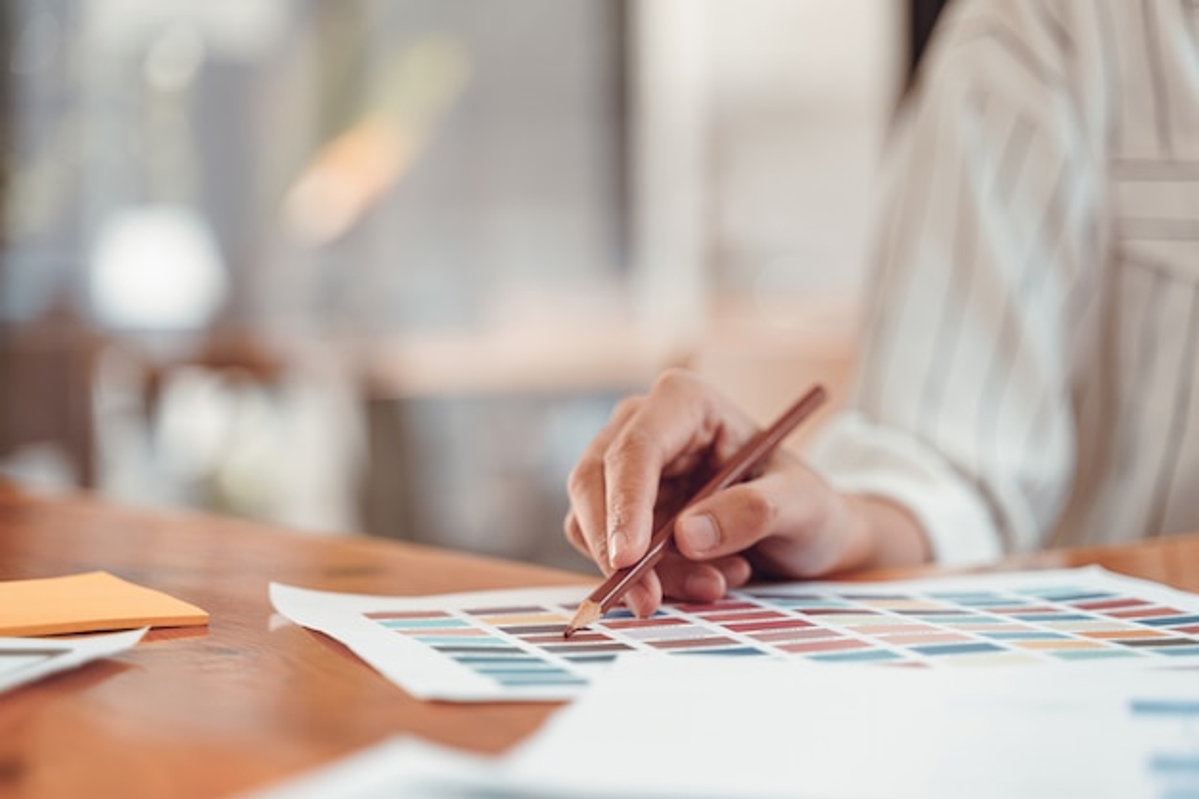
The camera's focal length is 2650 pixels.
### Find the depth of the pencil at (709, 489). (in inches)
39.7 inches

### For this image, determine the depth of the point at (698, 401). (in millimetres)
1041 millimetres

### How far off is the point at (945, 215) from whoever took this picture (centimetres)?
140.9 centimetres

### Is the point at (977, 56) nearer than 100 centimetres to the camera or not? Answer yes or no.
no

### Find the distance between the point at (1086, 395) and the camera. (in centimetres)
144.8 centimetres

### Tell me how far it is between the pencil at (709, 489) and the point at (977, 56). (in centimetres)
48.7 centimetres

